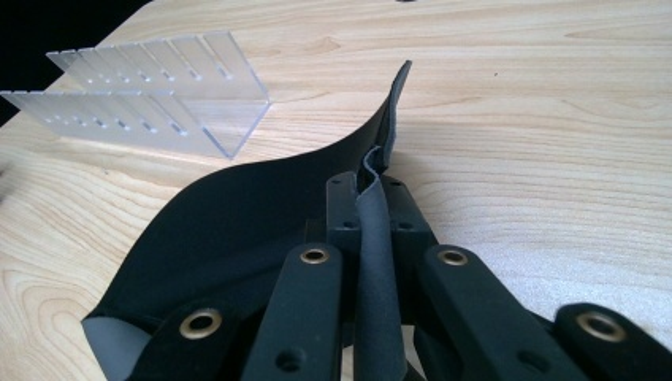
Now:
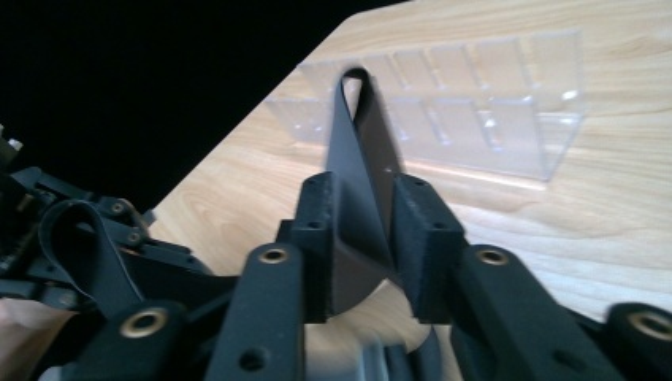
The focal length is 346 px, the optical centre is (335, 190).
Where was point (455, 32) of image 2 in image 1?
[220, 25]
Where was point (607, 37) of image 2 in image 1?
[309, 36]
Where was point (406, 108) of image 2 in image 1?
[108, 100]
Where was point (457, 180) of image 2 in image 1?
[173, 164]
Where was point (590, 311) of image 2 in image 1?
hidden
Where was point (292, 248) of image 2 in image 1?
on the gripper
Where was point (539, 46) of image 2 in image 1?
[212, 43]
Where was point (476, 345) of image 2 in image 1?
on the gripper
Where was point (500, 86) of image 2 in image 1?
[207, 77]
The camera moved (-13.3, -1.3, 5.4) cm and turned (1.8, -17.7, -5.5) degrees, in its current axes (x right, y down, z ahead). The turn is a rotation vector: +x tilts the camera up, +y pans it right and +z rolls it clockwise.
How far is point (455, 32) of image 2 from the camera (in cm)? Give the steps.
In image 1: (220, 25)
Lens distortion: small
With the camera's turn undone = (220, 25) rotated by (-1.8, 17.7, 5.5) degrees = (346, 40)
Disparity in x = 346 - 455 = -109 px
Pixels from centre = 346 - 335 = 11 px
Depth = (focal length * move right - pixels from centre * move ahead) / disparity = (346 * (-13.3) - 11 * 5.4) / (-109) = (-4601.8 - 59.4) / (-109) = -4661.2 / (-109) = 42.8 cm
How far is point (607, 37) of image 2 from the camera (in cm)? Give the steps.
In image 1: (309, 36)
Lens distortion: small
With the camera's turn undone = (309, 36) rotated by (-1.8, 17.7, 5.5) degrees = (432, 48)
Disparity in x = 432 - 607 = -175 px
Pixels from centre = 432 - 335 = 97 px
Depth = (focal length * move right - pixels from centre * move ahead) / disparity = (346 * (-13.3) - 97 * 5.4) / (-175) = (-4601.8 - 523.8) / (-175) = -5125.6 / (-175) = 29.3 cm
